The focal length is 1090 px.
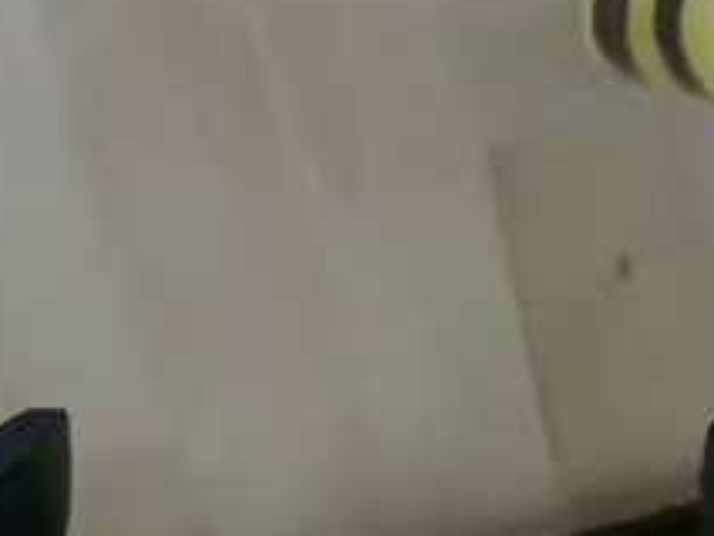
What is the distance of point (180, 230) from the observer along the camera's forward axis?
0.872 ft

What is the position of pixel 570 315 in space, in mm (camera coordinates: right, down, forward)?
(54, 12, 283)

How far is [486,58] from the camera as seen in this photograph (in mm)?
265

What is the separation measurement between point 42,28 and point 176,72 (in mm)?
33

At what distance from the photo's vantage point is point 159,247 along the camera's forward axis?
0.874 feet

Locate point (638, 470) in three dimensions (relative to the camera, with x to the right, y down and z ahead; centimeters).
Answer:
(7.4, 5.4, 29.6)

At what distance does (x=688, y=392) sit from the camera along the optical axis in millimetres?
293

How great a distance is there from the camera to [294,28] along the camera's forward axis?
0.845ft

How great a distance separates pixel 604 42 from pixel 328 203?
0.244 ft

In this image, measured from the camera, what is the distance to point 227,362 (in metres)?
0.275

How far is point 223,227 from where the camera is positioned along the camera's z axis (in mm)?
267

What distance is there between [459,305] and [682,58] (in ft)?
0.303

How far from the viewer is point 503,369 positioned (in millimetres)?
285

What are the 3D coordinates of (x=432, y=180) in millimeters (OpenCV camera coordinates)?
(18, -21, 271)

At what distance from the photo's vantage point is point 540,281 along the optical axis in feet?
0.919
